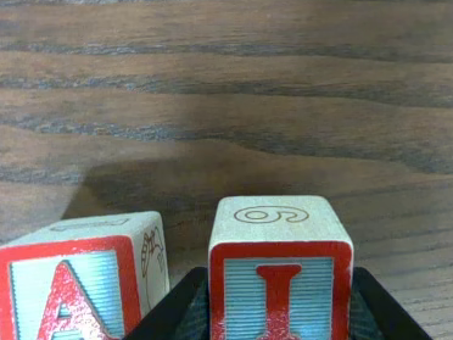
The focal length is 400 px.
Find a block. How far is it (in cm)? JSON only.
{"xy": [279, 249], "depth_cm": 7.9}
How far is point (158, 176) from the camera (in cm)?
11.4
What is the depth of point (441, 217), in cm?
12.2
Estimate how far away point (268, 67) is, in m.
0.12
